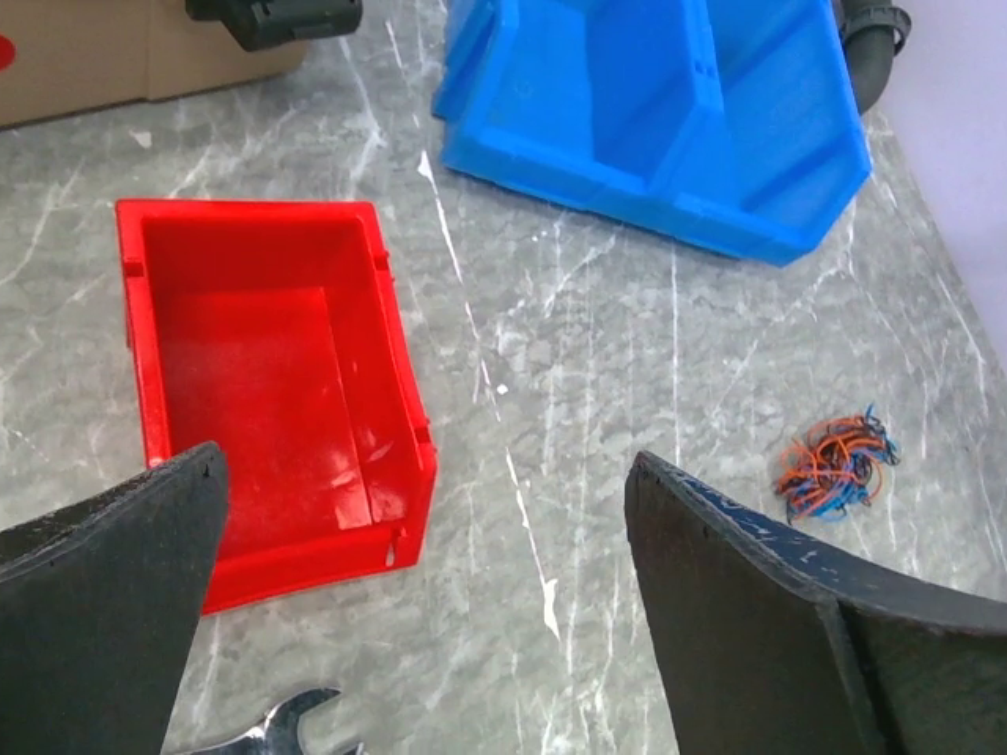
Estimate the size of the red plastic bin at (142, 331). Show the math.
Actual span ≈ 18.2 cm
Opposite edges: (229, 199), (321, 583)
Apparent span = √((321 - 229)² + (583 - 199)²) = 395 px
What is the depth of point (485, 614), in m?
0.382
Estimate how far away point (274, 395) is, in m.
0.371
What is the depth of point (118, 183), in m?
0.375
